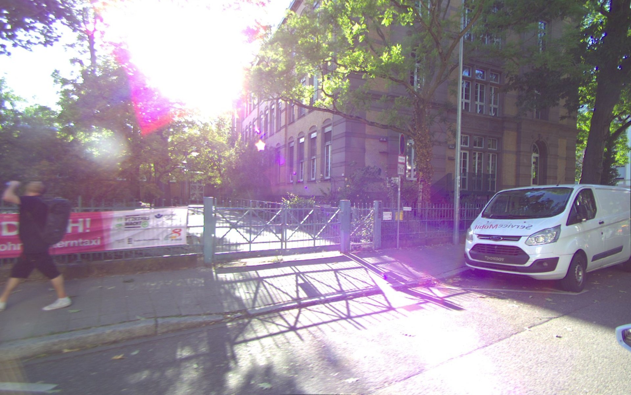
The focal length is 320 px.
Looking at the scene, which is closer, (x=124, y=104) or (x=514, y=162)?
(x=124, y=104)

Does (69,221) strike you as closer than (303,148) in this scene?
Yes

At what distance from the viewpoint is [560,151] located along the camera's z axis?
24.3 metres

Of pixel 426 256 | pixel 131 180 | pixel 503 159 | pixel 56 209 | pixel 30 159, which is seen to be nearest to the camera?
pixel 56 209

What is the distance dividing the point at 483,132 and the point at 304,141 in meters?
11.8

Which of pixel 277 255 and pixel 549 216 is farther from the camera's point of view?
pixel 277 255

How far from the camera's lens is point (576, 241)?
6.01m

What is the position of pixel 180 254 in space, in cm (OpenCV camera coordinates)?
(-271, 104, 639)

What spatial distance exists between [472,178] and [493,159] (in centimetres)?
469

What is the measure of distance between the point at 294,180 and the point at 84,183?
61.7 ft

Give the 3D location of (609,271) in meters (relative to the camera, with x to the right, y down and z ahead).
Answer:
(6.65, 1.56, 7.37)

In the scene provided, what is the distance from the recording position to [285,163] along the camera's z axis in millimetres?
26061

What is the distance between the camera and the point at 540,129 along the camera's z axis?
74.8 feet

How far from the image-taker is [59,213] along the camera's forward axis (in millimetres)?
4118

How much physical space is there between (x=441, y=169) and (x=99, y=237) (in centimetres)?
1776

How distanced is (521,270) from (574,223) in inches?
55.7

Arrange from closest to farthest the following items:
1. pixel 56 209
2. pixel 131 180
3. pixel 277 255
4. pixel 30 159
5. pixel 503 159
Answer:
pixel 56 209 → pixel 30 159 → pixel 131 180 → pixel 277 255 → pixel 503 159

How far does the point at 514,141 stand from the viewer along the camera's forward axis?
2214 cm

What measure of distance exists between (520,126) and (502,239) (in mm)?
19768

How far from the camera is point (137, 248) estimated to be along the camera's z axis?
6573mm

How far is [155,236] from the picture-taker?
6093mm

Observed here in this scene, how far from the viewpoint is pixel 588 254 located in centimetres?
625

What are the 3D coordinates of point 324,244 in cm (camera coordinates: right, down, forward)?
(16, 110, 829)
